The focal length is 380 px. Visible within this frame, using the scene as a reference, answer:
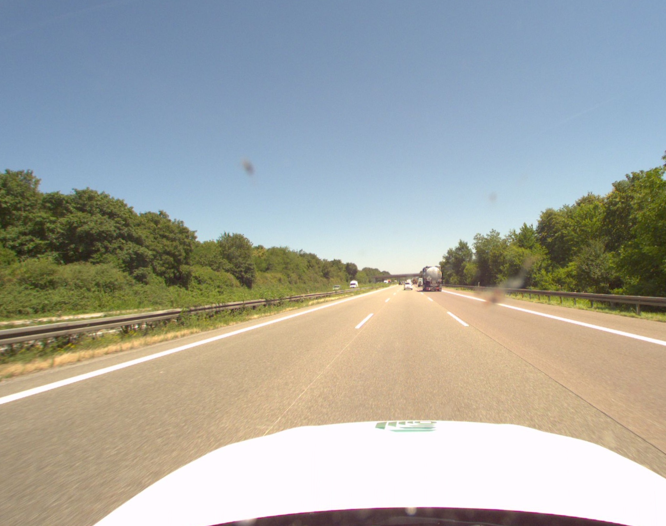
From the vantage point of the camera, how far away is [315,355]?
8040mm

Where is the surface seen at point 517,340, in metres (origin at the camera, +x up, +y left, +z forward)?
(-1.92, -4.63, 8.73)

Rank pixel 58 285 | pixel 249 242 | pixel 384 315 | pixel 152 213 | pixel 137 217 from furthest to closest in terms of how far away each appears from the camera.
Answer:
pixel 249 242
pixel 152 213
pixel 137 217
pixel 58 285
pixel 384 315

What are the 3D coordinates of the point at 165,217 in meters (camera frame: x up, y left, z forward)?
(6.34, 23.21, 60.14)

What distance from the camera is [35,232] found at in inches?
1754

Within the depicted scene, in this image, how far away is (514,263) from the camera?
142 feet

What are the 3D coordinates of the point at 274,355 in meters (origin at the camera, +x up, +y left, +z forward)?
(-1.97, 1.17, 8.43)

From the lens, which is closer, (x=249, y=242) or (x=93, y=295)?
(x=93, y=295)

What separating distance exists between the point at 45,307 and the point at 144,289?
13404 mm

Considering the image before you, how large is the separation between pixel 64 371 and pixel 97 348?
2.66m

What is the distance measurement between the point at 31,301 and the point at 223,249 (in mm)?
41841

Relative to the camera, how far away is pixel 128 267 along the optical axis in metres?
50.4

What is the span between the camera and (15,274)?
122ft

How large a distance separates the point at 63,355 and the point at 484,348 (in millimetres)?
9433

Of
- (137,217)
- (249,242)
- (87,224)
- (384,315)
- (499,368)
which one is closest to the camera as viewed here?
(499,368)

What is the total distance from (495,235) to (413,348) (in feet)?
182

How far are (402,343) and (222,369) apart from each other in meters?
4.10

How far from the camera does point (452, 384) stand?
204 inches

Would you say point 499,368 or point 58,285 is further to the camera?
point 58,285

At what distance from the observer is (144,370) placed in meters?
7.61

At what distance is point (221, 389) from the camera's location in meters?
5.82

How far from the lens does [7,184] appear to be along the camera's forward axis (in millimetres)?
43695

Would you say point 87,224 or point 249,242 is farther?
point 249,242
